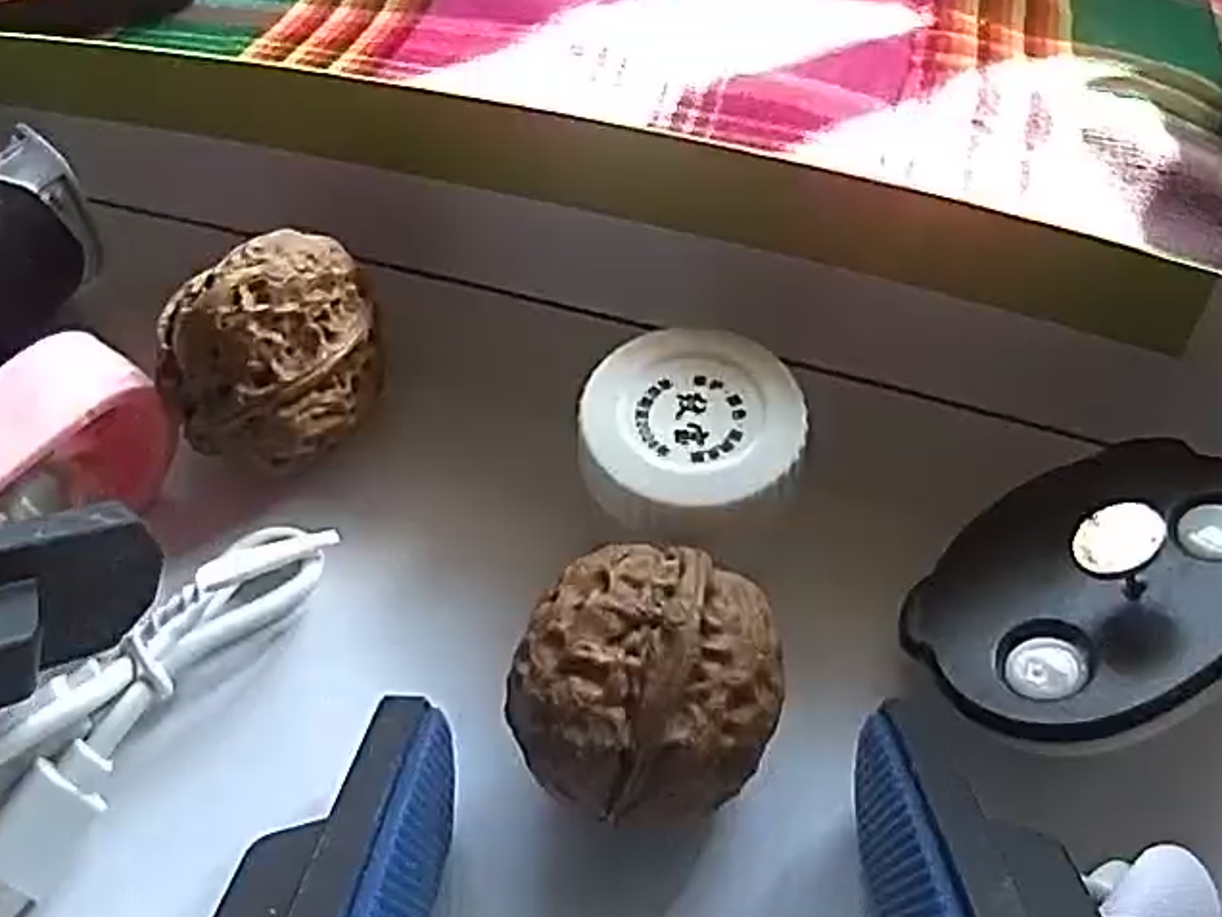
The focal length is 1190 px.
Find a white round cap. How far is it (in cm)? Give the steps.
Location: (689, 423)
Opposite edges: (580, 436), (806, 436)
Size in the image = 806 − 580 = 226 px
Physical size ≈ 2.6 cm
Distance = focal length × physical size / size in the image = 1190 × 2.6 / 226 = 13.7 cm
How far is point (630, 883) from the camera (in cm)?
12.0
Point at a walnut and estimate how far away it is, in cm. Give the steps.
Location: (647, 666)
Opposite edges: (507, 681), (783, 681)
Size in the image = 783 − 507 = 276 px
Physical size ≈ 2.8 cm
Distance = focal length × physical size / size in the image = 1190 × 2.8 / 276 = 12.1 cm
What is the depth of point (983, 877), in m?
0.09
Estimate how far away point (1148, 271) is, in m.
0.13
